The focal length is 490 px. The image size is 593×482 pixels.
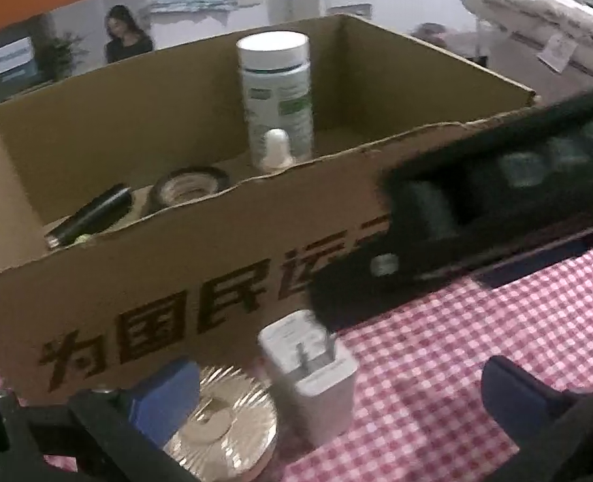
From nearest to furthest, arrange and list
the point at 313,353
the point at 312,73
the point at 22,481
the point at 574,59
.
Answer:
the point at 22,481 < the point at 313,353 < the point at 312,73 < the point at 574,59

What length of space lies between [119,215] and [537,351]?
31.5cm

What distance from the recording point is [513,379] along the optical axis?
0.382ft

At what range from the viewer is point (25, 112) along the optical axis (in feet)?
1.06

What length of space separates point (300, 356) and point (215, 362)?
6.3 cm

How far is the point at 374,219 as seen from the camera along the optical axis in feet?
0.79

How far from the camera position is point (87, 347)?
20.1cm

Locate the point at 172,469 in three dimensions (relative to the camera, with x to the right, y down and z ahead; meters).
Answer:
(-0.021, 0.037, 0.071)

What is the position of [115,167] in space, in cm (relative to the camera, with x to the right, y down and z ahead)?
(-15.2, -6.1, 38.7)

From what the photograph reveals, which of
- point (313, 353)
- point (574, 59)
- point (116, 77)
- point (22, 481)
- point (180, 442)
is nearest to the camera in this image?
point (22, 481)

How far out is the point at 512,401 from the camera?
11.4 centimetres

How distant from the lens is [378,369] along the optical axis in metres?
0.25

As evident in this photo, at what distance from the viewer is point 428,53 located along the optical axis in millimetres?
322

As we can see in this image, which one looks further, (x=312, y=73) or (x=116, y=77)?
(x=312, y=73)

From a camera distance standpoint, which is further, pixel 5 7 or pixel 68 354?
pixel 5 7

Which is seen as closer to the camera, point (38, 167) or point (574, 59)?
point (38, 167)

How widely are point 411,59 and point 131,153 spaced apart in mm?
236

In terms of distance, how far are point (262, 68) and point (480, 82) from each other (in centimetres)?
15.8

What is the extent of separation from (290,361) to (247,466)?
0.05m

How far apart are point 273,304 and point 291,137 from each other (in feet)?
0.59

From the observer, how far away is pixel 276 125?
0.37 m

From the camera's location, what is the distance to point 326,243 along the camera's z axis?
0.769 feet

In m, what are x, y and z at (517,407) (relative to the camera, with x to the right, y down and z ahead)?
(0.057, 0.044, 0.112)
